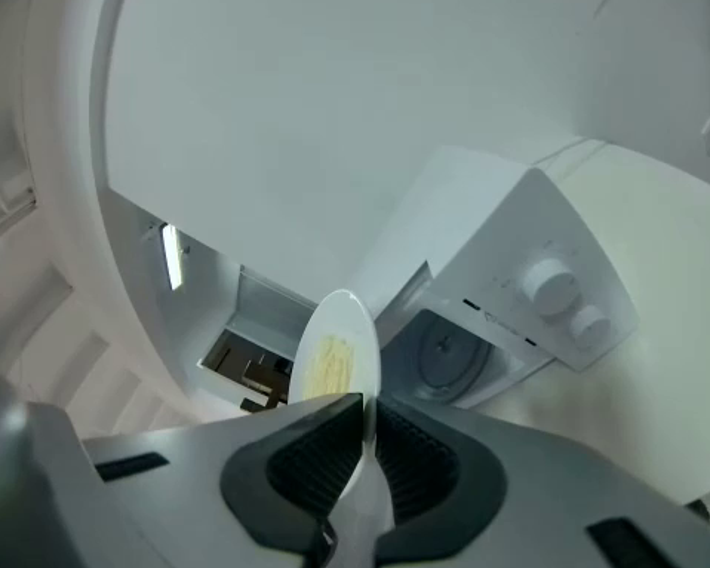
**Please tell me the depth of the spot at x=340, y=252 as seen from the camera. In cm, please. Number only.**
65.2

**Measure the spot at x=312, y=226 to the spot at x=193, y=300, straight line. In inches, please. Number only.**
163.2

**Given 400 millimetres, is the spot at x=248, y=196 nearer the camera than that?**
Nope.

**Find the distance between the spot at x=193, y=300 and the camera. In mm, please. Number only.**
3615

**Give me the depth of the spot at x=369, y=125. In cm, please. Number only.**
41.9

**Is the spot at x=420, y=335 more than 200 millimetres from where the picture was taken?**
Yep.

